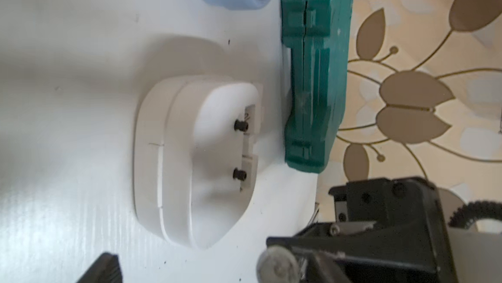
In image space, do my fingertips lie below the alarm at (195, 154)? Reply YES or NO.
YES.
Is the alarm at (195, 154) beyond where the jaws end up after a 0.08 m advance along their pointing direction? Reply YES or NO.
NO.
